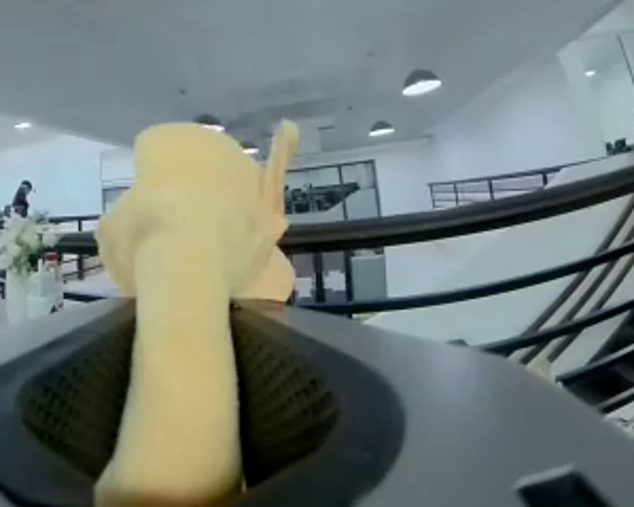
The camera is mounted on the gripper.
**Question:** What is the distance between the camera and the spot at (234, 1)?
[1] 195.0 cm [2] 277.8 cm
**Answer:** [2]

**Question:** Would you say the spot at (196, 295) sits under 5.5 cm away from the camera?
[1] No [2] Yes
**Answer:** [1]

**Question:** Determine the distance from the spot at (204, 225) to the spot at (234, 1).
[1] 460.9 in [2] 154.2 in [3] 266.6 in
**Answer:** [2]

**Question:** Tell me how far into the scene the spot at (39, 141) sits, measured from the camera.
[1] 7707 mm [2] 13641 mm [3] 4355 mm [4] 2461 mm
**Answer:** [3]

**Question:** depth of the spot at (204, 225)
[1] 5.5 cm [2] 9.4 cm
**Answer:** [2]

